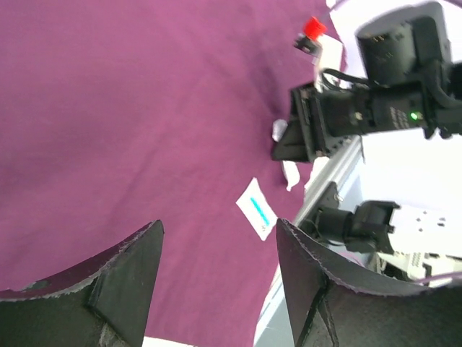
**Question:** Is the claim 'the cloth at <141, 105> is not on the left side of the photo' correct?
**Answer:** no

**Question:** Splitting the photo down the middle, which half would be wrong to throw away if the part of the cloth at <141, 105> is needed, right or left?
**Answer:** left

